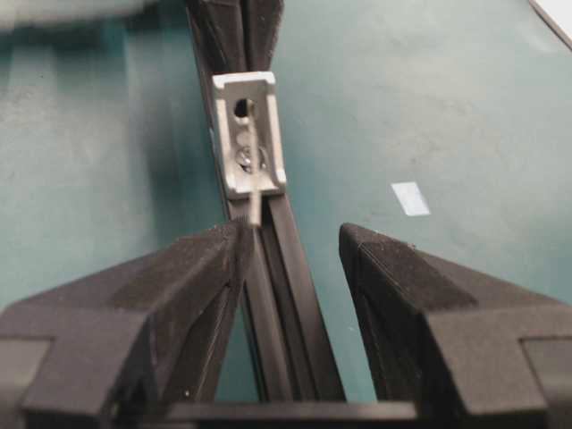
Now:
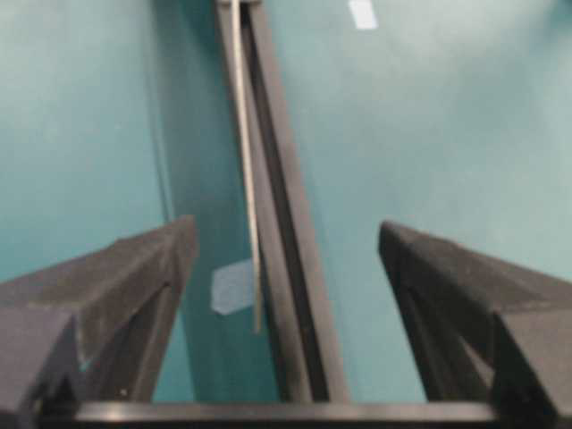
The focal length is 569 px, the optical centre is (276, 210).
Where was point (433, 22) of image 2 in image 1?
[498, 202]
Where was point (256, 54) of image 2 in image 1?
[282, 261]
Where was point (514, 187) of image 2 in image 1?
out of view
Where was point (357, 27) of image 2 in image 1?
[407, 213]
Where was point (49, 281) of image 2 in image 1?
on the gripper
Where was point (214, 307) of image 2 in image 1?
out of view
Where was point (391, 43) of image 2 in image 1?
[450, 230]
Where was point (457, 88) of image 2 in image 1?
[546, 282]
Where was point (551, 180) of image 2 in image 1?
out of view
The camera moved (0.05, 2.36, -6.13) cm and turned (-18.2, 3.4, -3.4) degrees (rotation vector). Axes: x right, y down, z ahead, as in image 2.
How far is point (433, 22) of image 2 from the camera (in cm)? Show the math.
Match in image 1: (498, 202)
Lens distortion: small
Corrected for the turn = (498, 202) rotated by (18.2, -3.4, 3.4) degrees = (476, 29)
Shift in x = 476 − 433 = 43 px
Pixels from centre = 476 − 276 = 200 px
Depth = (focal length × move right − pixels from centre × move ahead) / shift = (569 × 0.05 − 200 × (-6.13)) / 43 = (28.45 − (-1226)) / 43 = 1254.45 / 43 = 29.2 cm
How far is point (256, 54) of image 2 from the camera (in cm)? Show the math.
Match in image 1: (282, 261)
Lens distortion: small
Corrected for the turn = (282, 261) rotated by (18.2, -3.4, 3.4) degrees = (250, 77)
Shift in y = 77 − 54 = 23 px
Pixels from centre = 77 − 210 = -133 px
Depth = (focal length × move down − pixels from centre × move ahead) / shift = (569 × 2.36 − (-133) × (-6.13)) / 23 = (1342.84 − 815.29) / 23 = 527.55 / 23 = 22.9 cm
